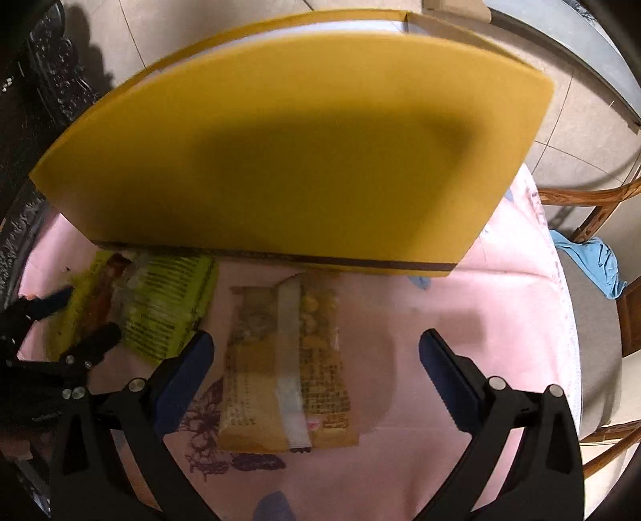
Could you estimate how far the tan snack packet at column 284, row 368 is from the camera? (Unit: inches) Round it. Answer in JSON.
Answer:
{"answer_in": 4}
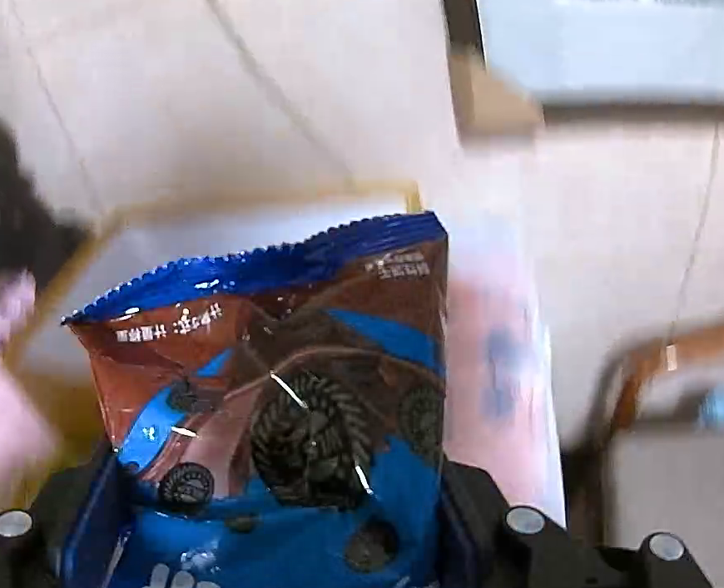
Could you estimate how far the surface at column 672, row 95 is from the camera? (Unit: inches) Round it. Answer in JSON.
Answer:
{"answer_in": 16}
